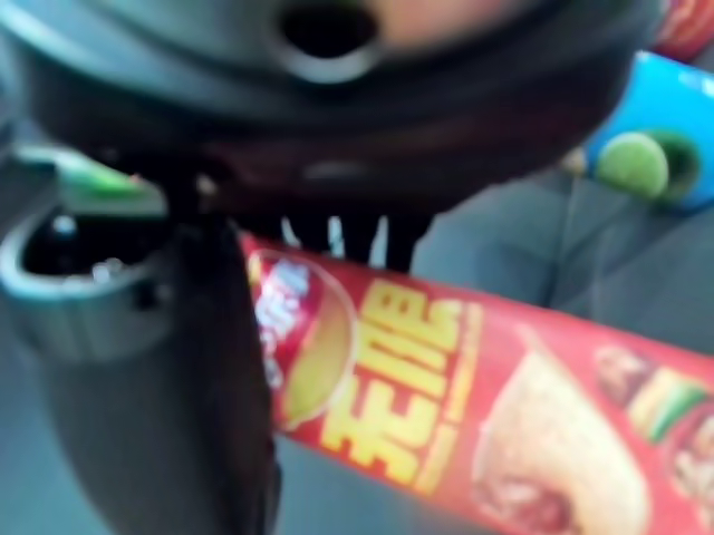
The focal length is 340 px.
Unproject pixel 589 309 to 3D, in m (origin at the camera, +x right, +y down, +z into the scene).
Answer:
(0.159, 0.021, 0.230)

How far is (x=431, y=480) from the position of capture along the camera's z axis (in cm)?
7.9

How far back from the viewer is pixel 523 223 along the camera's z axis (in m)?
0.34

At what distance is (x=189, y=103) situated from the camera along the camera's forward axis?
44 mm

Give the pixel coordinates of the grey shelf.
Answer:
[624, 278]

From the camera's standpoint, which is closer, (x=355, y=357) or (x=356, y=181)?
(x=356, y=181)

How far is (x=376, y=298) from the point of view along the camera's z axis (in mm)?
89

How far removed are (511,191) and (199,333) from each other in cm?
36.9

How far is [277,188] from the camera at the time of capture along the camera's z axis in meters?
0.06

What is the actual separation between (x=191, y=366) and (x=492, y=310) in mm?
70

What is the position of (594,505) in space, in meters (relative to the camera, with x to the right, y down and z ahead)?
(0.052, 0.049, 0.073)

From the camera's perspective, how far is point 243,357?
2.90 inches

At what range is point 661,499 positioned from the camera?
0.241 feet

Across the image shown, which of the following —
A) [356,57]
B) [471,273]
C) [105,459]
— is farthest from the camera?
[471,273]

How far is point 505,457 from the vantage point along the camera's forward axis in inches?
3.02

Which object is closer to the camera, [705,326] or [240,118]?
[240,118]

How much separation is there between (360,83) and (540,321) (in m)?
0.07

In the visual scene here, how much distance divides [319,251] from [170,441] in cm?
5.7
